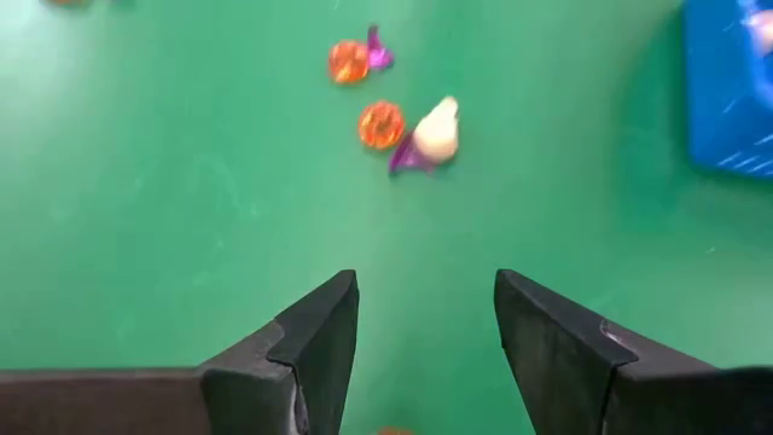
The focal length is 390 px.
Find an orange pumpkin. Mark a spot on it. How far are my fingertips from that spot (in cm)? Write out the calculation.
Where the fingertips would meet: at (426, 289), depth ≈ 11.0 cm
Orange pumpkin: at (382, 121), depth ≈ 20.3 cm
Ahead = object depth - fingertip depth = 20.3 - 11.0 = 9.3 cm
Right of the fingertips ≈ -1.4 cm
Down from the fingertips ≈ -7.0 cm
Distance = √(ahead² + right² + down²) = √(9.3² + (-1.4)² + (-7.0)²) = 11.7 cm
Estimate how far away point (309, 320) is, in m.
0.075
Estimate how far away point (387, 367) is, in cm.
15.1
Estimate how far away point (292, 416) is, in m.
0.058
